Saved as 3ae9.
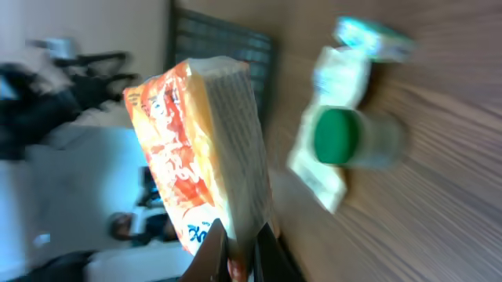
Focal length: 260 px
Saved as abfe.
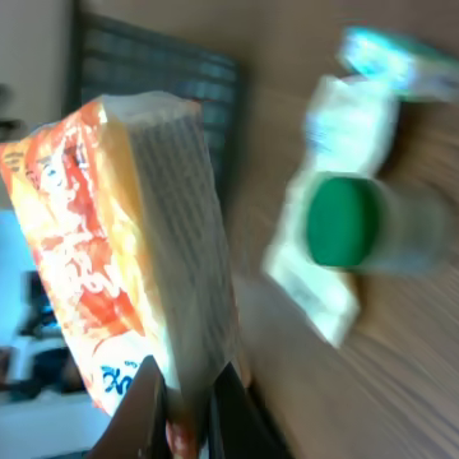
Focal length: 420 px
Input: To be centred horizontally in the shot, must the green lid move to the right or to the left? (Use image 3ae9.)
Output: Left.
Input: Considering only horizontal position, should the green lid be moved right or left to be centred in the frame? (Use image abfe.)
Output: Left.
